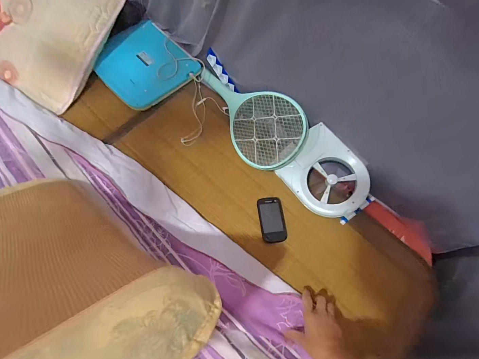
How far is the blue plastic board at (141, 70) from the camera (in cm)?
79.7
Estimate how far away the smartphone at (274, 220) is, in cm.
63.8
